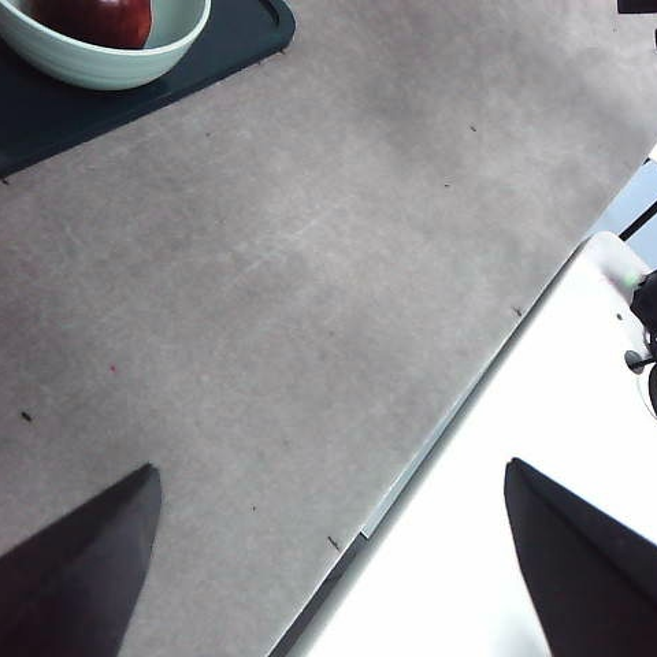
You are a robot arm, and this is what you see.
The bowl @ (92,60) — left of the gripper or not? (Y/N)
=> Y
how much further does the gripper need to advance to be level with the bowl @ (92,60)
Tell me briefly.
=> Close to 238 mm.
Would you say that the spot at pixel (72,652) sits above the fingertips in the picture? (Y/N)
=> N.
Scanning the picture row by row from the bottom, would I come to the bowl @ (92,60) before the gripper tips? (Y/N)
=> N.
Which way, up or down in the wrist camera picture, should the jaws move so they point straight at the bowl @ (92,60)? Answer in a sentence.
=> Shift up.
